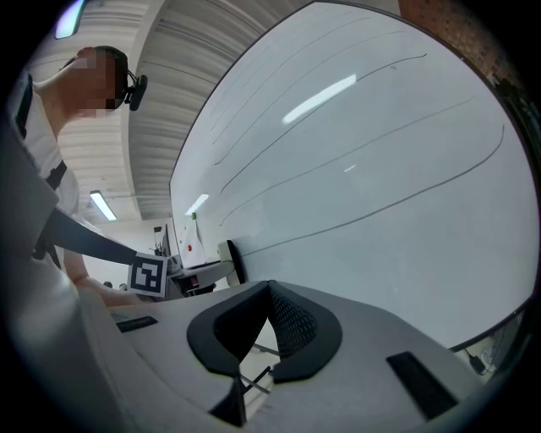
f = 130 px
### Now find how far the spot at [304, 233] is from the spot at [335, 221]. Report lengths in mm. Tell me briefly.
Around 50 millimeters.

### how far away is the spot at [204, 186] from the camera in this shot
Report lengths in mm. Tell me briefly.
That's 410 millimeters.

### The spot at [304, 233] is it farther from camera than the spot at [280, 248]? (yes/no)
No

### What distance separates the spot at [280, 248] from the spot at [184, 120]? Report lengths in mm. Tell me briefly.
My estimate is 2217 millimeters.

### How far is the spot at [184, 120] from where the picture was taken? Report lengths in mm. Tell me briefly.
The spot at [184, 120] sits about 1355 millimeters away.

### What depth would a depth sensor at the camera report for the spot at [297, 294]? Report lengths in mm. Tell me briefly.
It's about 81 millimeters away.

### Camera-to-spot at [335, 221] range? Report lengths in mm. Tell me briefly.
Somewhere near 166 millimeters.

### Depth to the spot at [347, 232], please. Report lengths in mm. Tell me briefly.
Around 155 millimeters.

